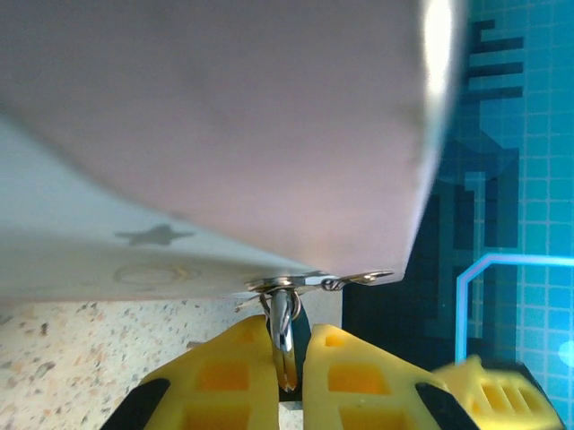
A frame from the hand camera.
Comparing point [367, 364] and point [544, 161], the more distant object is point [544, 161].
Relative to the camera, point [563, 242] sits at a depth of 0.580m.
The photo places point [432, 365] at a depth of 0.642m.
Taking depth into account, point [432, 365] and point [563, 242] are 0.310m apart.
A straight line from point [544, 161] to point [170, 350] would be 0.672m long.
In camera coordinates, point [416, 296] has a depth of 0.653m.
